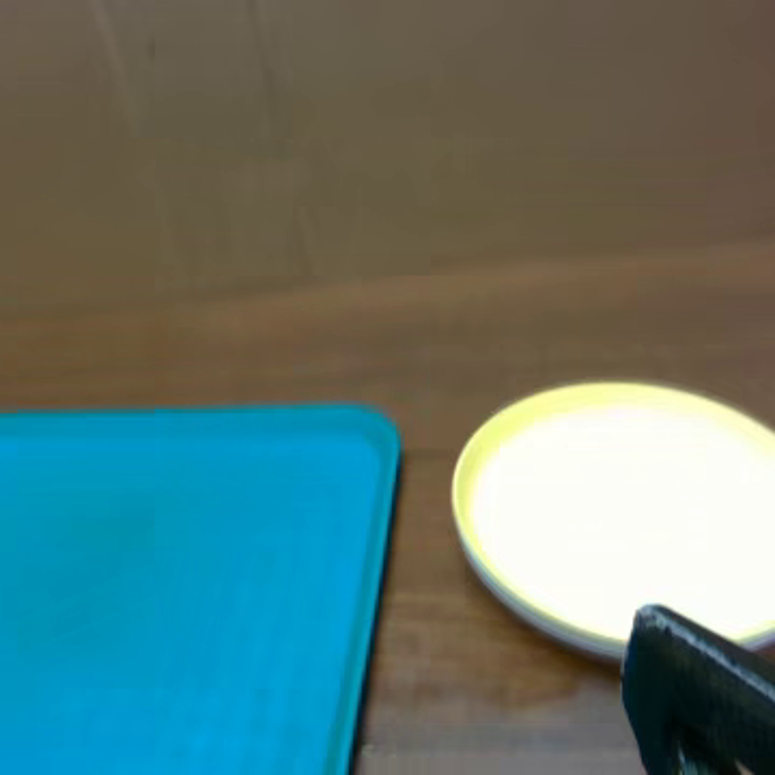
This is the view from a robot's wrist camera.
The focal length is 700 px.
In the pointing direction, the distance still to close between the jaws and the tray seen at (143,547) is 0.303 m.
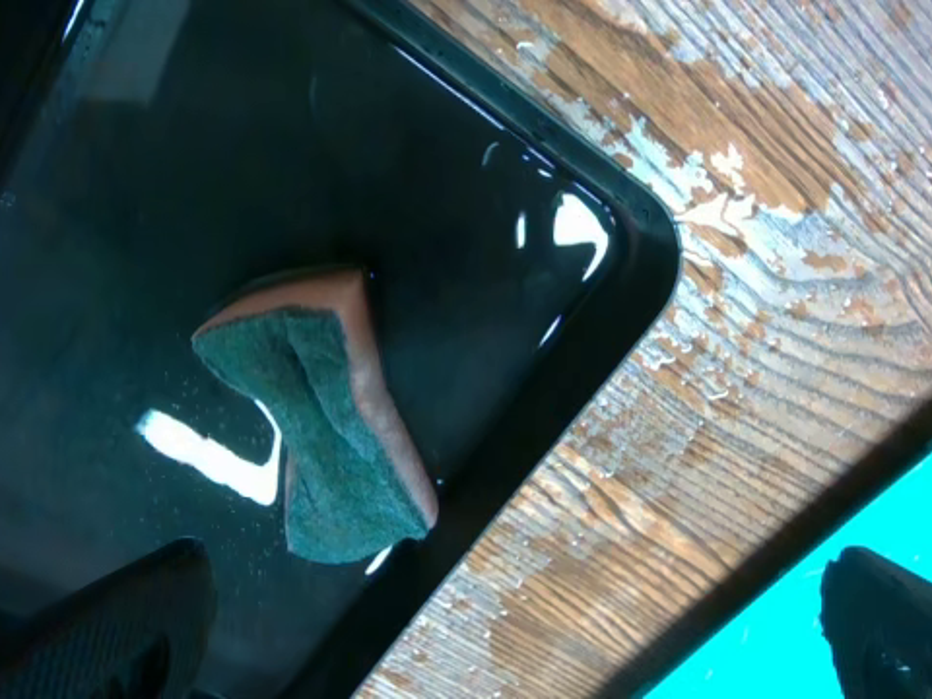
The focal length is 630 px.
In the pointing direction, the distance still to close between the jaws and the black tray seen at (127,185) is 0.122 m.
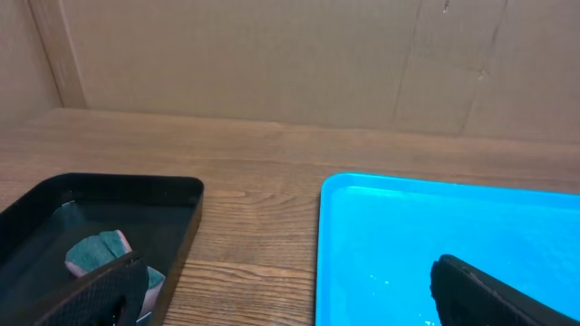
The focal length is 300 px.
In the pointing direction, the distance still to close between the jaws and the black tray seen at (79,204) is 0.228 m.
